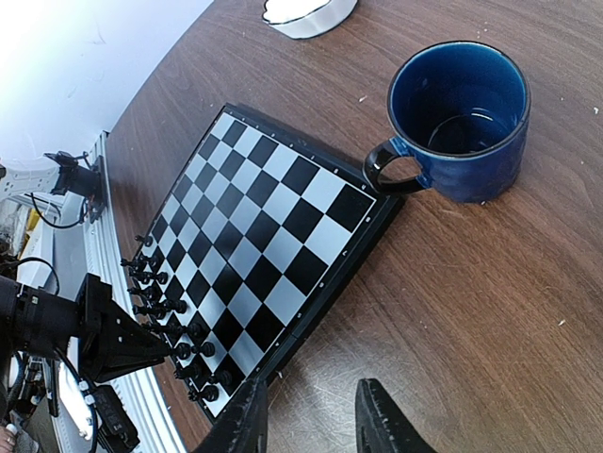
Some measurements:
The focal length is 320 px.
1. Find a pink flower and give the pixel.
Not in the image.
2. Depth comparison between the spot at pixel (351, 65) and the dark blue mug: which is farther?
The spot at pixel (351, 65).
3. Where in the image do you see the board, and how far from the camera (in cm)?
(273, 198), 30.4 centimetres
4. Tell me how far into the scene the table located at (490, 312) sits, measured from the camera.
19.4 centimetres.
